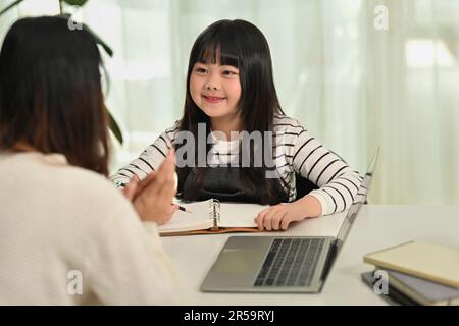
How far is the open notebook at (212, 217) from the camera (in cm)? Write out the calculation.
Edges: (158, 228), (256, 224)
True size ≈ 23.0 cm
Size in pixels = √((256 - 158)² + (228 - 224)²) = 98 px
Focal length ≈ 1130 px
Distance from the camera = focal length · true size / size in pixels = 1130 · 23.0 / 98 = 265.2 cm
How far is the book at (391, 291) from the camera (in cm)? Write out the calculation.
Edges: (361, 274), (419, 304)
True size ≈ 12.3 cm
Size in pixels = √((419 - 361)² + (304 - 274)²) = 65 px
Distance from the camera = focal length · true size / size in pixels = 1130 · 12.3 / 65 = 213.8 cm
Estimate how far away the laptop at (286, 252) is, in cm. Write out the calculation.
Edges: (200, 290), (369, 189)
True size ≈ 40.1 cm
Size in pixels = √((369 - 200)² + (290 - 189)²) = 197 px
Distance from the camera = focal length · true size / size in pixels = 1130 · 40.1 / 197 = 230.0 cm
